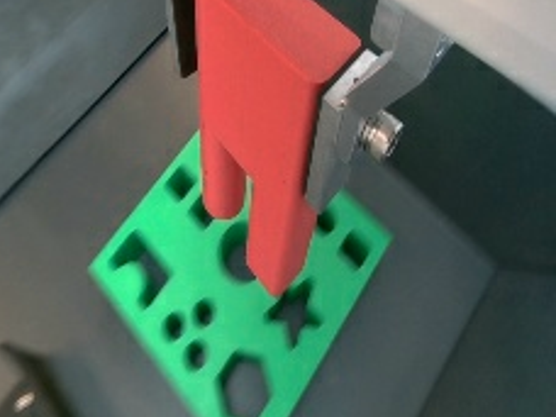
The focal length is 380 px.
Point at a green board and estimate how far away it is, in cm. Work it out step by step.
Position in the image: (240, 357)
Edge pixels: (118, 235), (324, 355)
Span in the image = √((324 − 118)² + (355 − 235)²) = 238 px
Physical span ≈ 23.7 cm
Depth = focal length × physical span ÷ span in the image = 380 × 23.7 ÷ 238 = 37.8 cm
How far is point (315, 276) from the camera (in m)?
0.392
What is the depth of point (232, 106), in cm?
14.3
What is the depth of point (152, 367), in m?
0.421
